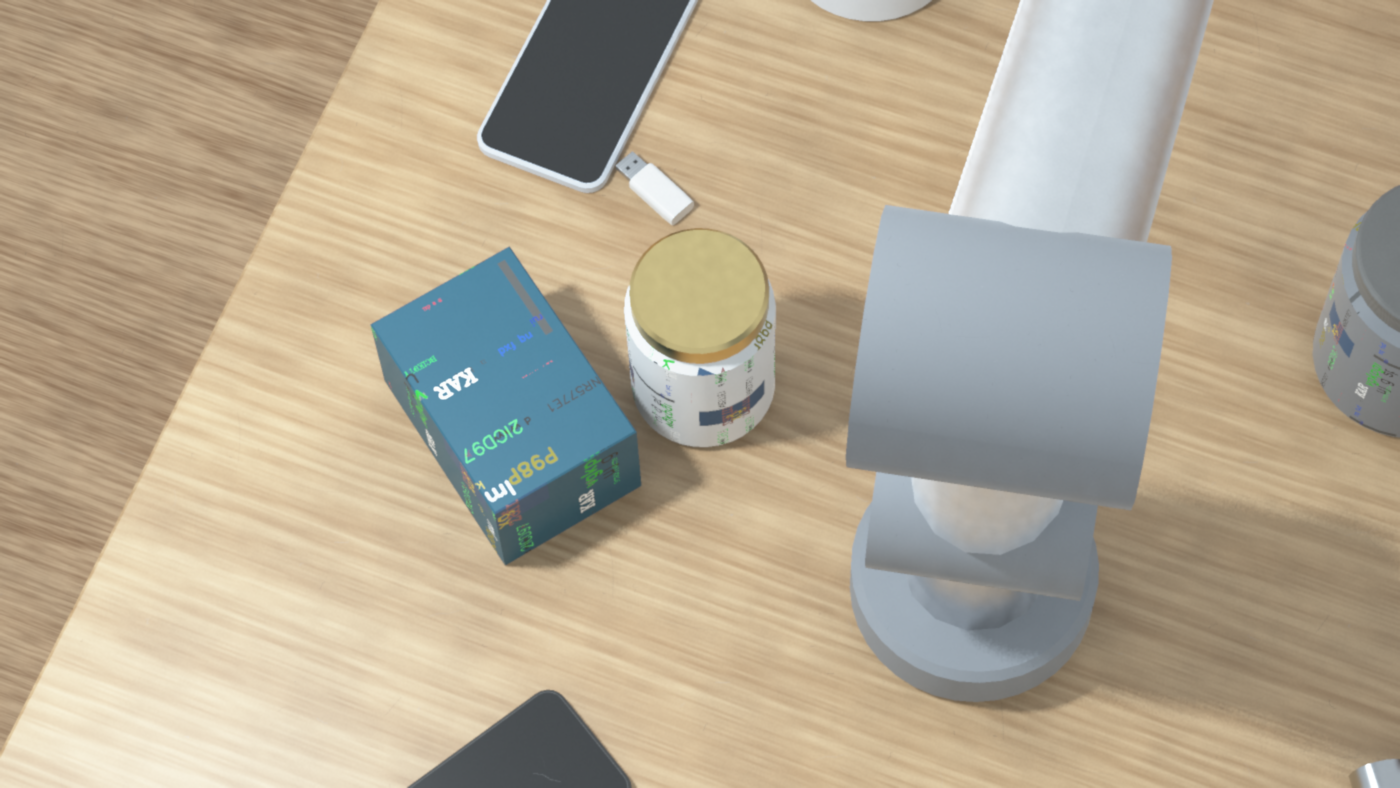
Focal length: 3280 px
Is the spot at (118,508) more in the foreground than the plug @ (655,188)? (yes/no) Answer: No.
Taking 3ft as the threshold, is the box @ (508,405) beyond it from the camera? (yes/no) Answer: Yes.
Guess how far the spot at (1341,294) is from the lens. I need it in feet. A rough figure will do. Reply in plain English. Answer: The spot at (1341,294) is at a depth of 5ft.
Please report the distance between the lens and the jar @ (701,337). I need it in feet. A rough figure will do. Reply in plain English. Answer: The z-distance from the camera to the jar @ (701,337) is 5ft.
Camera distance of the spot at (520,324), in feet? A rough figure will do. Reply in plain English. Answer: The spot at (520,324) appears at a camera distance of 5ft.
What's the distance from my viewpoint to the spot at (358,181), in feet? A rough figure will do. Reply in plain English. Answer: In camera coordinates, the spot at (358,181) has a depth of 5ft.
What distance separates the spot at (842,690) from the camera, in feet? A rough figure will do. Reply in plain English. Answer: The estimated depth of the spot at (842,690) from the camera is 5ft.
